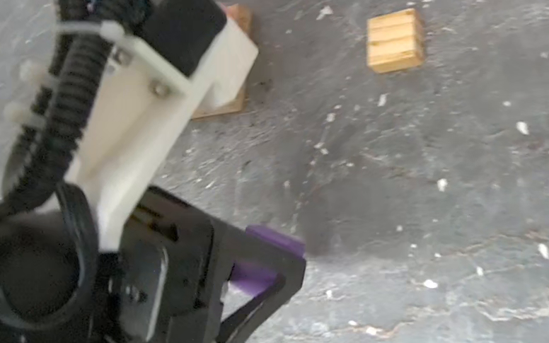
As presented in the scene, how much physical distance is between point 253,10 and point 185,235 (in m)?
0.224

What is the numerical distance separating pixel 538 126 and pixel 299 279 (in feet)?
0.456

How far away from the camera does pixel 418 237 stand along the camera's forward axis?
248mm

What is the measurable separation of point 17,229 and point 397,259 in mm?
166

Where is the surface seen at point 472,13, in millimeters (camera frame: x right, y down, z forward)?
(112, -84, 245)

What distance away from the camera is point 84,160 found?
0.582 feet

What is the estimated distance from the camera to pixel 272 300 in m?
0.238

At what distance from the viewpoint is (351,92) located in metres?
0.291

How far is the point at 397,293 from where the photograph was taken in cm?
25.1

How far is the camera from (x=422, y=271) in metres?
0.243

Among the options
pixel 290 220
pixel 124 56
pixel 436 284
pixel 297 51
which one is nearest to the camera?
pixel 124 56

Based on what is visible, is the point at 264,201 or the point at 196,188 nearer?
the point at 264,201

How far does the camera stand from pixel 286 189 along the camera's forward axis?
0.311 meters

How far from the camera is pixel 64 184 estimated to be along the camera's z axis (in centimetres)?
17.2

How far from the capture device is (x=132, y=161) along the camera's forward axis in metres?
0.177

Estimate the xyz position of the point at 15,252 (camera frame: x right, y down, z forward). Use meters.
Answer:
(-0.071, 0.020, 0.163)

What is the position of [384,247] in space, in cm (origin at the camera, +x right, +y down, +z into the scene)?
(6.1, 3.9, 26.0)

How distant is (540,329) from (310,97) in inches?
7.21

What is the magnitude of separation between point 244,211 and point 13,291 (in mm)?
176

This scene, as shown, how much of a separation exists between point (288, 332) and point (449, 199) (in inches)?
4.63

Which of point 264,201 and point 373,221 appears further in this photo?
point 264,201

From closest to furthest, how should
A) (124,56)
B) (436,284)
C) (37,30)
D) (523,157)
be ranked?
(124,56)
(523,157)
(436,284)
(37,30)
